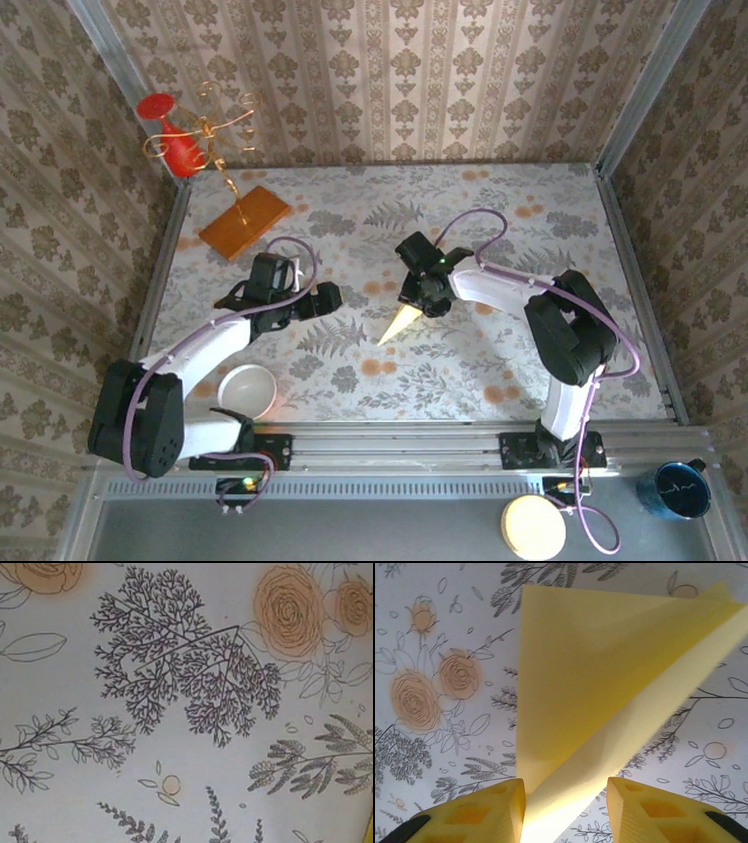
### Camera distance of the spot at (56, 785)? A rough figure will do. Don't use digits.
one hundred fifty-seven millimetres

### Camera distance of the spot at (43, 652)? A rough figure will do. Don't use digits.
one hundred fifty-six millimetres

### Camera distance of the spot at (159, 629)? A rough figure will do. Don't use digits.
one hundred seventy-nine millimetres

### Camera distance of the spot at (325, 726)? A rough figure will do. Don't use digits.
two hundred twenty-two millimetres

### Camera distance of the spot at (36, 575)? A rough figure will do. Don't use digits.
one hundred fifty-five millimetres

### Camera distance of the spot at (327, 701)? A rough figure will do. Don't use digits.
two hundred twenty-three millimetres

### Are the camera and the spot at (36, 591) separated by more than 64 millimetres? Return a boolean.
true

### Measure how far the spot at (327, 701) and the spot at (325, 726) are from each other. A rough figure will do. Don't use digits.
eleven millimetres

